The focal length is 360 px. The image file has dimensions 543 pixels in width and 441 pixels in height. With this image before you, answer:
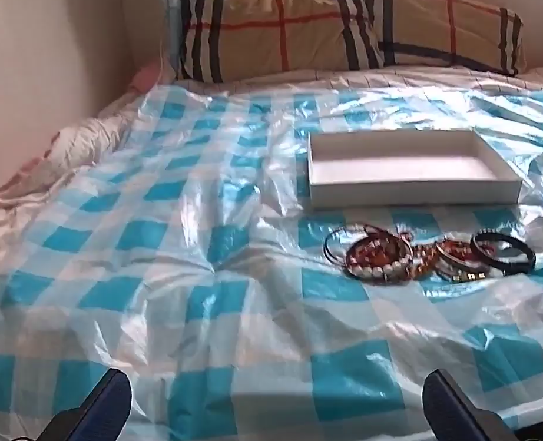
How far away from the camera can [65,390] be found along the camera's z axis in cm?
23.9

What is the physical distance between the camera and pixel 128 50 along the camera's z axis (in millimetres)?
1248

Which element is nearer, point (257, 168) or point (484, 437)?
point (484, 437)

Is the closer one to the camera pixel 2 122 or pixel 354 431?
pixel 354 431

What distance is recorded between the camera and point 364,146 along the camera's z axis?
0.578m

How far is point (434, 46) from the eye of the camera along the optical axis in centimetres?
100.9

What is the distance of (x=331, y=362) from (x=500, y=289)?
0.173 meters

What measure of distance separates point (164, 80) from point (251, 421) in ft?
3.567

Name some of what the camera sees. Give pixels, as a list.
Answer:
- white box (413, 171)

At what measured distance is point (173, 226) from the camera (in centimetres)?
44.2

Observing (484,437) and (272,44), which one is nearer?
(484,437)

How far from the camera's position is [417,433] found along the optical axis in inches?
7.00

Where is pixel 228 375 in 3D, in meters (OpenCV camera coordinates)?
(-0.031, 0.111, 0.244)

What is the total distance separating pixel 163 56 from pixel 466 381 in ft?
3.994

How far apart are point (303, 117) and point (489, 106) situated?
468 millimetres

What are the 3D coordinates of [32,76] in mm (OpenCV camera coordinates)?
(-626, -407, 759)

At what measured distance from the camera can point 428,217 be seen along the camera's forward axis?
1.363ft

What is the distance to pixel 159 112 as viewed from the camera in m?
0.868
